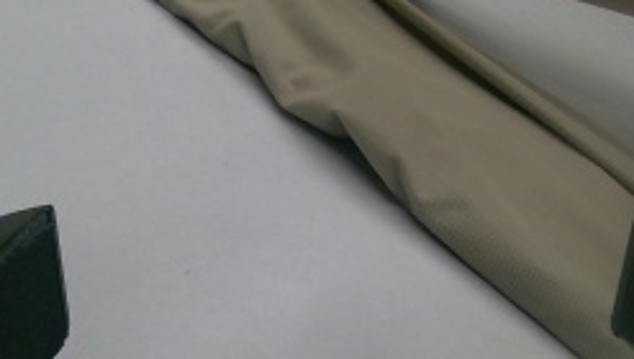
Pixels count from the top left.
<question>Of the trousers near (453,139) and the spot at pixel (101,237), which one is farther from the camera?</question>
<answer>the trousers near (453,139)</answer>
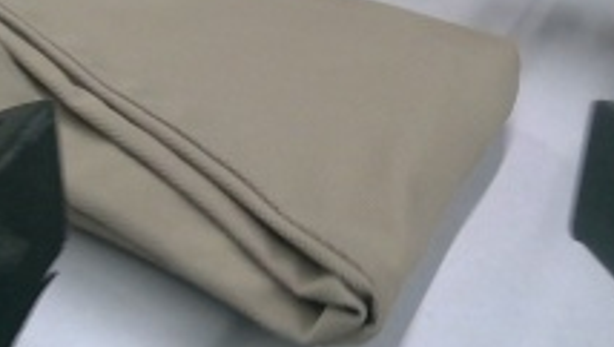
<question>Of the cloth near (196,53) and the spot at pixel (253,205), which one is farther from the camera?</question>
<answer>the cloth near (196,53)</answer>
